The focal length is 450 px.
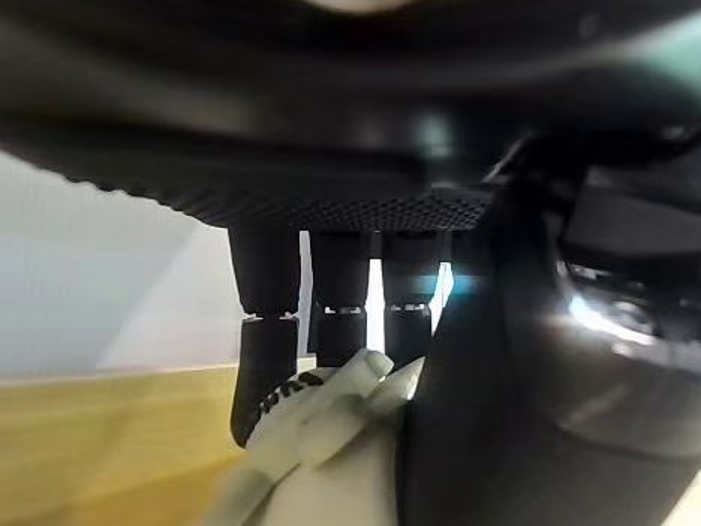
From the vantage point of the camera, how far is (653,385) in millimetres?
47

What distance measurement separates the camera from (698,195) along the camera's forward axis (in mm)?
52

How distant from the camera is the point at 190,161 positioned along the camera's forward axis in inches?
2.47

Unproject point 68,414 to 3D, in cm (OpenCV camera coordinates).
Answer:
(-9.7, 5.3, 16.9)

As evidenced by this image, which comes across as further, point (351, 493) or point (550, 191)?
point (351, 493)

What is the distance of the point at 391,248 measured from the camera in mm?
141

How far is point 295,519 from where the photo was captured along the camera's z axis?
82mm

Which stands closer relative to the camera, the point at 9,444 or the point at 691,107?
the point at 691,107

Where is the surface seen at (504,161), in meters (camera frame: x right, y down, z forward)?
(0.021, -0.014, 0.060)

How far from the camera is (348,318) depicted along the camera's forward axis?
0.501 feet

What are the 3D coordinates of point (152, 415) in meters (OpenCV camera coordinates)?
(-0.079, 0.062, 0.194)

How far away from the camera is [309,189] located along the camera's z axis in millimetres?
68

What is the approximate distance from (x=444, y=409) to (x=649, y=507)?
0.098ft

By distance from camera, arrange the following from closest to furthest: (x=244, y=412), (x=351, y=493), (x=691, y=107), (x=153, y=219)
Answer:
(x=691, y=107), (x=351, y=493), (x=244, y=412), (x=153, y=219)

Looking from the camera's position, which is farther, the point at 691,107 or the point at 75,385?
the point at 75,385

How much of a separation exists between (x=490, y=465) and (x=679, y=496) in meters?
0.028

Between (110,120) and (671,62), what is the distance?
6.3 cm

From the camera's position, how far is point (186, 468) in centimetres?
19.7

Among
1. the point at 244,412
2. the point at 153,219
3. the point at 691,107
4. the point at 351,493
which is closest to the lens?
the point at 691,107

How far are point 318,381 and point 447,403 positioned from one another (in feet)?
0.212

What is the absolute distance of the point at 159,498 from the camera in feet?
0.616

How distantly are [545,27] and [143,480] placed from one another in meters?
0.203

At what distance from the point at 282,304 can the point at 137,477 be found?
0.096m
